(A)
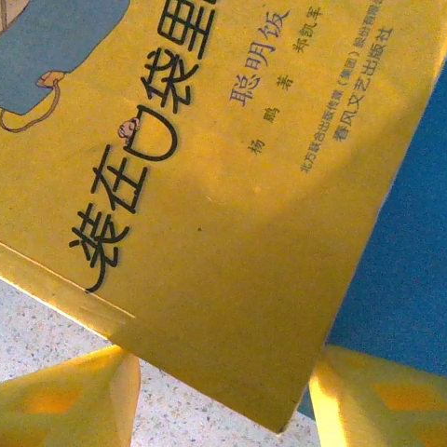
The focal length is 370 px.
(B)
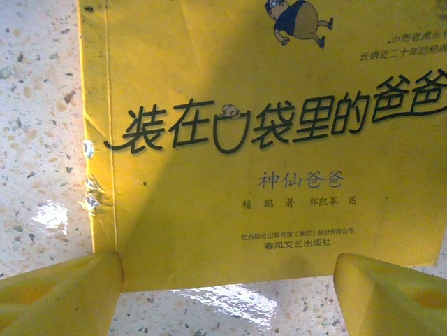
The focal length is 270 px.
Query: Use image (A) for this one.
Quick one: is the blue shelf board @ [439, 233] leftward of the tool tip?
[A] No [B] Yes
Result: A
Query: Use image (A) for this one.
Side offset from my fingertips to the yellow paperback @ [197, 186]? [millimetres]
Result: 6 millimetres to the left
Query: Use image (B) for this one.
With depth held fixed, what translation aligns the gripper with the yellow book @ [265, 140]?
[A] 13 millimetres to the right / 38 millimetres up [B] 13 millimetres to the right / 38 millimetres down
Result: A
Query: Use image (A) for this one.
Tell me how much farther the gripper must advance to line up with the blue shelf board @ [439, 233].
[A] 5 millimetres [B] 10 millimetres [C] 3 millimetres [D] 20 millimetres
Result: D
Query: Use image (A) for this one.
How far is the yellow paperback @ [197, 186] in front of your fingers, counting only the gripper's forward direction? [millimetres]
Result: 13 millimetres
